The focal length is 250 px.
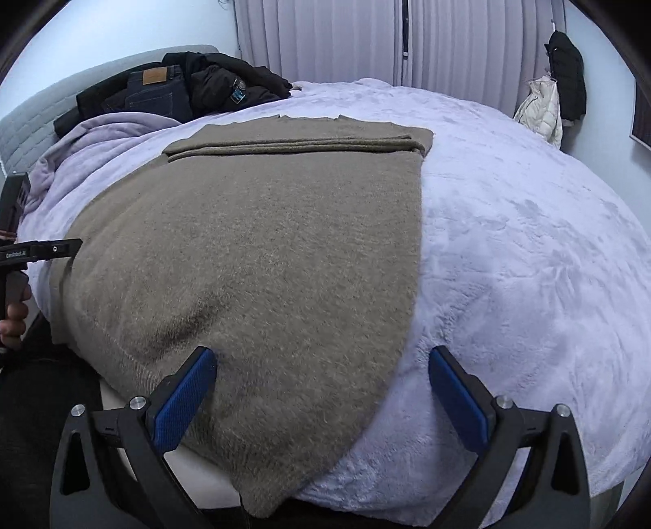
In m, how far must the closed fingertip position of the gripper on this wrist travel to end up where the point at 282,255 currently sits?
0.05

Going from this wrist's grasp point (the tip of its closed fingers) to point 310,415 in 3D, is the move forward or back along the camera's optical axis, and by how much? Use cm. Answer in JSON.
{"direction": "back", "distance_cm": 4.2}

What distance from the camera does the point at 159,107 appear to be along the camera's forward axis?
553 millimetres

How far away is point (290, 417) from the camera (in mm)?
88

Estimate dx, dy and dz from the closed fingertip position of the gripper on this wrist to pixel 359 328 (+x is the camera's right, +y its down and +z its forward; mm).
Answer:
(16, -16, -28)

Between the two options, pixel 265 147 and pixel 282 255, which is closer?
pixel 282 255

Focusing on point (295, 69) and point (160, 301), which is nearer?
point (160, 301)

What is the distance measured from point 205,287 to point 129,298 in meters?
0.06

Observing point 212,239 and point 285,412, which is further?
point 212,239

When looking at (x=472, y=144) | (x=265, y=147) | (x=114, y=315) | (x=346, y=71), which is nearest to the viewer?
(x=114, y=315)

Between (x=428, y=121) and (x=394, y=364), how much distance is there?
1.682 ft

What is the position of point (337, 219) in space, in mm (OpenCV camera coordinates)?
(12, -35, 149)

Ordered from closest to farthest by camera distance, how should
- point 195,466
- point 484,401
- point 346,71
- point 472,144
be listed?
1. point 484,401
2. point 195,466
3. point 472,144
4. point 346,71

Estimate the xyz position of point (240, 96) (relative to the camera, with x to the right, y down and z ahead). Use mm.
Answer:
(-248, -576, 613)

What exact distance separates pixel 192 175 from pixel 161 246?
13.1 centimetres

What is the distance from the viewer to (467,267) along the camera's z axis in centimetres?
11.6

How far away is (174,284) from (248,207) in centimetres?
7.4

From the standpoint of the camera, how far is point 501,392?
77 mm

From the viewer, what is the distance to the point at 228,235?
0.480ft

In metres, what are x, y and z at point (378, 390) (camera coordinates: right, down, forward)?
(0.023, 0.044, 0.089)

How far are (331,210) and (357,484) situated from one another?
15.0cm

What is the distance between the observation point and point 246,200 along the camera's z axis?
6.84 inches

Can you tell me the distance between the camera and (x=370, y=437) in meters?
0.08

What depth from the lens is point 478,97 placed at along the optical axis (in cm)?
117.7

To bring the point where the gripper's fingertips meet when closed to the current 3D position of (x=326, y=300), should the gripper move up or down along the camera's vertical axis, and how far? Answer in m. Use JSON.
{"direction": "up", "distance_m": 0.027}

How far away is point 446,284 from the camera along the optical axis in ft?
0.36

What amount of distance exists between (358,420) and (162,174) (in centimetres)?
33.7
